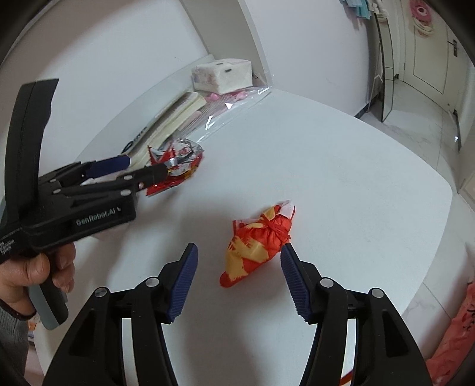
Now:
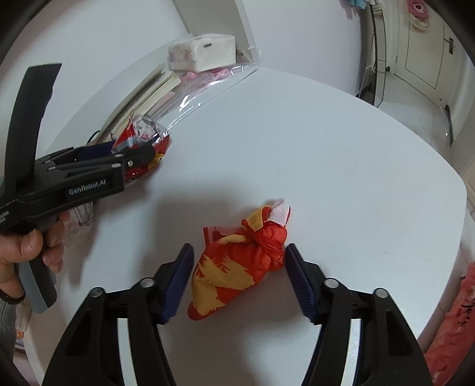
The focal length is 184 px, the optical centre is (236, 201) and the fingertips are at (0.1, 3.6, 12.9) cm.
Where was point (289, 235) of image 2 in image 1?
[292, 225]
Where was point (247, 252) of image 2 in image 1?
[264, 234]
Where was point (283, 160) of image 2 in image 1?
[292, 171]
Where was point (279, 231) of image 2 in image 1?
[286, 221]
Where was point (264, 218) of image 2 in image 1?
[276, 212]
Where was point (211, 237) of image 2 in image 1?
[238, 226]
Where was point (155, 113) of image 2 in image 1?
[184, 129]
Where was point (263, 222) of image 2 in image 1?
[275, 214]
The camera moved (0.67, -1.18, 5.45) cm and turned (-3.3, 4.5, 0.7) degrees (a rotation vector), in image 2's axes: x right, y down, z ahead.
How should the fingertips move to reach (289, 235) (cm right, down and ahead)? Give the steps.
In image 1: (292, 225)
Lens distortion: small
With the camera's turn undone = (292, 225) rotated by (3.3, -4.5, -0.7) degrees = (276, 213)
Shift in y = 213 - 235 = -22 px
Pixels from centre = 213 - 201 = 12 px
Depth = (focal length · move down - pixels from centre · move ahead) / shift = (184 · (-1.18) - 12 · 5.45) / (-22) = (-217.12 - 65.4) / (-22) = -282.52 / (-22) = 12.8 cm
Right of the camera ≈ 3.8 cm
Down from the camera ≈ 2.5 cm
From the fingertips = (right, down, depth) - fingertips = (3.8, 2.5, 12.8) - (0.1, 3.6, 12.9) = (3.7, -1.1, -0.1) cm
Between the fingers? maybe
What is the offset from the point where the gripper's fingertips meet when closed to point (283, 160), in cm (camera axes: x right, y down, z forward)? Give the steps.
In image 1: (292, 171)
Lens distortion: small
With the camera's turn undone = (292, 171) rotated by (3.3, -4.5, -0.7) degrees = (277, 160)
Shift in x = 277 - 283 = -6 px, too small to triangulate
Depth ≈ 16.5 cm
Right of the camera ≈ 4.4 cm
Down from the camera ≈ -3.9 cm
From the fingertips = (right, down, depth) - fingertips = (4.4, -3.9, 16.5) - (0.1, 3.6, 12.9) = (4.3, -7.5, 3.6) cm
Between the fingers? no
